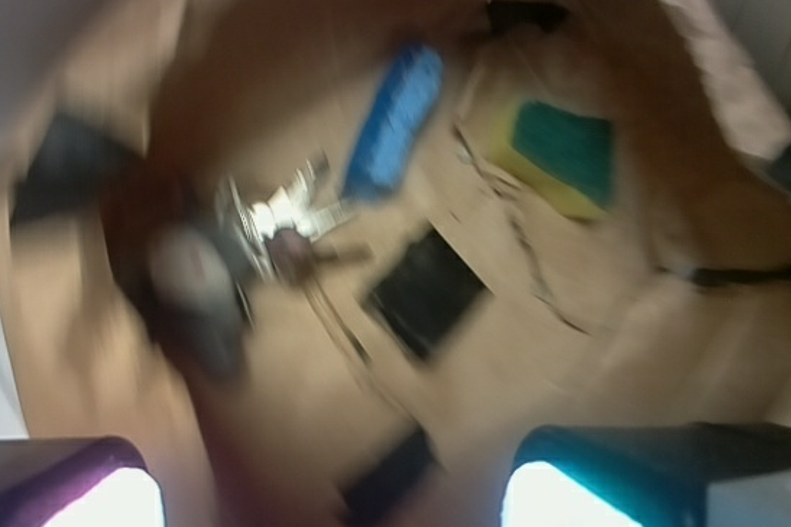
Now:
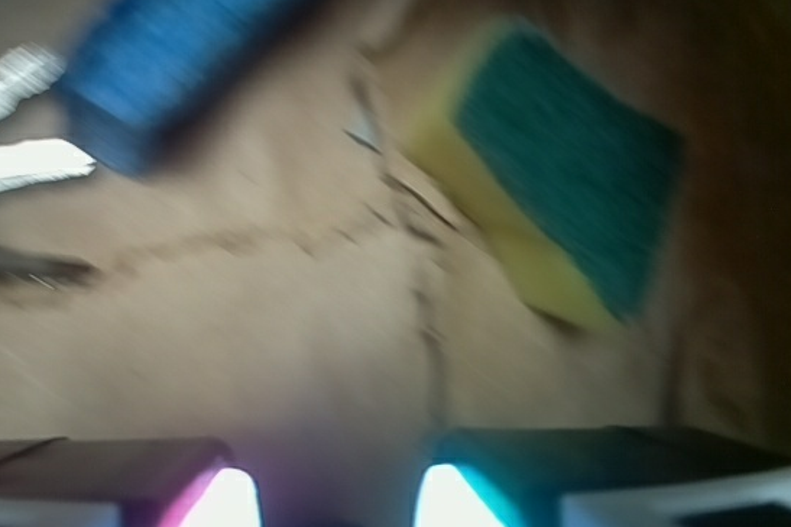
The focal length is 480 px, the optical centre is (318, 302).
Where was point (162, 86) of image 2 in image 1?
[396, 166]
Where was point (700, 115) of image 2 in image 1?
[625, 103]
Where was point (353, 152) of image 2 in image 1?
[463, 167]
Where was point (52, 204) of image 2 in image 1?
[343, 227]
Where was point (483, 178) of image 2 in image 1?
[530, 166]
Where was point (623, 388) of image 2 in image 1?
[624, 243]
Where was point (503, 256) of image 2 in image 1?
[547, 196]
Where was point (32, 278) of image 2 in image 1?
[347, 260]
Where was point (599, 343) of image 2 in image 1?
[605, 225]
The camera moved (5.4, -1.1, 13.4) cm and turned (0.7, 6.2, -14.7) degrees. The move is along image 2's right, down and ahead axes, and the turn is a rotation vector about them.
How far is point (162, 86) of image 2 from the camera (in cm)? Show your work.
Same point in image 1: (396, 166)
Lens distortion: small
Corrected for the turn = (396, 166) rotated by (-0.7, -6.2, 14.7) degrees = (374, 191)
Shift in x = 374 - 162 = 212 px
Pixels from centre = 374 - 318 = 56 px
Depth = (focal length × move right - pixels from centre × move ahead) / shift = (480 × 5.4 - 56 × 13.4) / 212 = (2592 - 750.4) / 212 = 1841.6 / 212 = 8.7 cm
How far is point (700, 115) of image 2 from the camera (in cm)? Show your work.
Same point in image 1: (625, 103)
Lens distortion: too large to triangulate
Depth ≈ 10.5 cm
